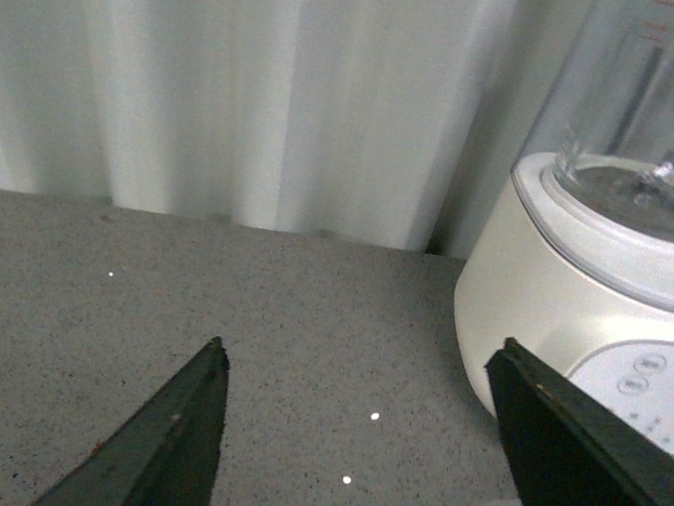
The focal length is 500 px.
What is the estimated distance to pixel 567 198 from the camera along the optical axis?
35.6 cm

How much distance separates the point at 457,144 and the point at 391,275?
0.155 meters

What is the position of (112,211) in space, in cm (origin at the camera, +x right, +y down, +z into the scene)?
(-25.8, -4.8, 56.1)

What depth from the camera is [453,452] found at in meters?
0.379

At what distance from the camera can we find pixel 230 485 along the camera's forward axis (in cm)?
32.6

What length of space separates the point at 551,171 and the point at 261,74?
0.268 m

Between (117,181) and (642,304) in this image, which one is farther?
(117,181)

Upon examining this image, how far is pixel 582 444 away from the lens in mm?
73

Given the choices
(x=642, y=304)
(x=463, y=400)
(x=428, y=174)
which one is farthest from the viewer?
(x=428, y=174)

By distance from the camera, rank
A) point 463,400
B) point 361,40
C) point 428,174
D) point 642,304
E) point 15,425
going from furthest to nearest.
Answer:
point 428,174
point 361,40
point 463,400
point 15,425
point 642,304

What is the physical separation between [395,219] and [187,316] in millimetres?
252

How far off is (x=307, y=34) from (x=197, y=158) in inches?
7.38

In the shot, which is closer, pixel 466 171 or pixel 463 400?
pixel 463 400

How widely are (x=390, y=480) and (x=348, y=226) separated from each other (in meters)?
0.305

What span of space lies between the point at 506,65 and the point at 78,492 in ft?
1.664

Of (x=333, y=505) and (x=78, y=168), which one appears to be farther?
(x=78, y=168)

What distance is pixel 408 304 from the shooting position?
0.518 meters

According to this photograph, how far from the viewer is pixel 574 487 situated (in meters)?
0.076

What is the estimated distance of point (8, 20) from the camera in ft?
1.474

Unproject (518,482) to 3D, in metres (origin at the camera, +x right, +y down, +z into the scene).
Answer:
(0.033, 0.041, 0.091)

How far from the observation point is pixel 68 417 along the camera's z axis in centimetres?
34.1

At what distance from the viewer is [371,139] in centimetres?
52.4

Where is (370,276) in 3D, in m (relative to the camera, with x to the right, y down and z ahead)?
(0.035, 0.026, 0.547)
